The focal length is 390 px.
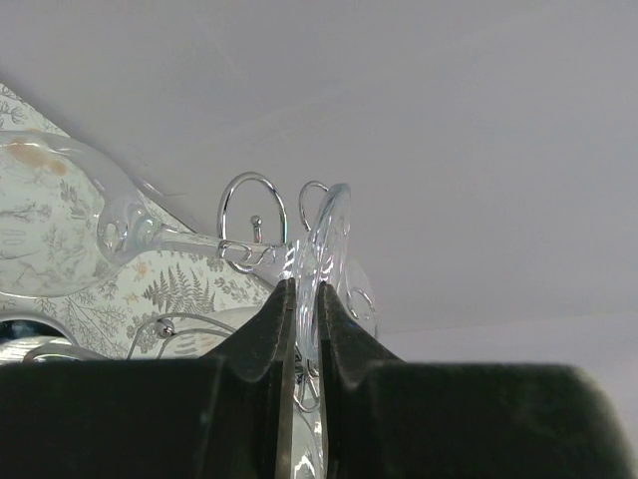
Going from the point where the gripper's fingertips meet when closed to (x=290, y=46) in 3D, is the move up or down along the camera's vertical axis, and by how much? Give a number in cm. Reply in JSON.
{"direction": "up", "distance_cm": 21.8}

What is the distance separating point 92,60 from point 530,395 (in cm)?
50.0

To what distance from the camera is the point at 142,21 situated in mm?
376

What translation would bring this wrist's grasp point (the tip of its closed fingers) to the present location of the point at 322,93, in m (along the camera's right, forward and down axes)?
(0.014, 0.294, -0.188)

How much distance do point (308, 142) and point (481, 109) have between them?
21.1 centimetres

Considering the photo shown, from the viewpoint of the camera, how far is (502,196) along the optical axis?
0.584 meters

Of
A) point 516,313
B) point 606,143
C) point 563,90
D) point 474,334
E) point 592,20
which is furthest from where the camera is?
point 474,334

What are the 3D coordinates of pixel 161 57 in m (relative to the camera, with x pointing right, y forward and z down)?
(-0.157, 0.408, -0.195)

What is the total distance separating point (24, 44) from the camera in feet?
1.297

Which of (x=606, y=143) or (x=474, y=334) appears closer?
(x=606, y=143)

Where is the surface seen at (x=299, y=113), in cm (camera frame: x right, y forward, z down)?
(-1.4, 46.9, -15.6)

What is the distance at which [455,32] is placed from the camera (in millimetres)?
377

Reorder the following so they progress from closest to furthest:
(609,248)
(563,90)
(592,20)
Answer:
(592,20) < (563,90) < (609,248)

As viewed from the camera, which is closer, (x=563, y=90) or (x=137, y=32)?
(x=137, y=32)

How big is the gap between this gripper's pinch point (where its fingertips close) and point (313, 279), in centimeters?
0.7

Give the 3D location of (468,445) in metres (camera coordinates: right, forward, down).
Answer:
(0.012, 0.029, 0.015)

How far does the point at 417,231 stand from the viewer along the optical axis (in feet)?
2.216

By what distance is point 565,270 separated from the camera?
29.91 inches

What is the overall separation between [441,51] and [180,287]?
476mm

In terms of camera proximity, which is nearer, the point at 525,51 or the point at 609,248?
the point at 525,51

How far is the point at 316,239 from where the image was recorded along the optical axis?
146 millimetres

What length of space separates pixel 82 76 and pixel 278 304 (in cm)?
44.6

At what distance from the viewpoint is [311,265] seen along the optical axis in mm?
145

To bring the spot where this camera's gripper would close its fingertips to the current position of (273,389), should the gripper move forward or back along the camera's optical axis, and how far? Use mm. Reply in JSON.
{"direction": "back", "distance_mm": 81}

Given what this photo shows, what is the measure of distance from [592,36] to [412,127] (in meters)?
0.191

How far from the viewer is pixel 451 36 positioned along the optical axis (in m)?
0.381

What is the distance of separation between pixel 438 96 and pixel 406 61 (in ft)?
0.202
